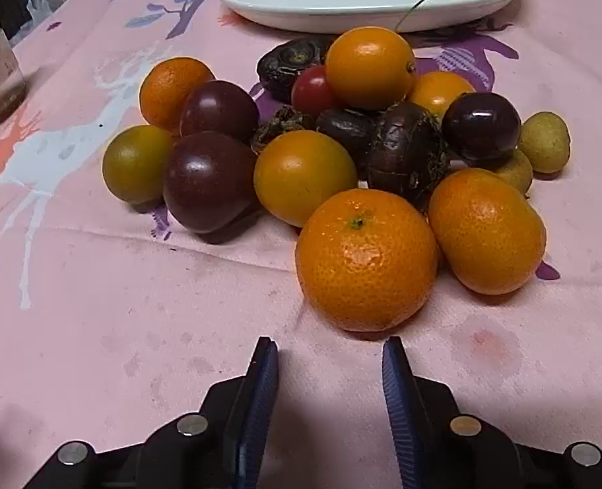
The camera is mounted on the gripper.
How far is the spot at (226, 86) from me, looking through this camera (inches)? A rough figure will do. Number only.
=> 7
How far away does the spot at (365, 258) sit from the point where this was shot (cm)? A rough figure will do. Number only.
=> 11
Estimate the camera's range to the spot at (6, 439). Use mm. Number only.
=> 130
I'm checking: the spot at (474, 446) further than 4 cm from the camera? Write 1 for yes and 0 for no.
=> 1
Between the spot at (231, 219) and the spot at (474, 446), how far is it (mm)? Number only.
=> 122
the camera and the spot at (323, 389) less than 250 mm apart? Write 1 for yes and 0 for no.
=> 1
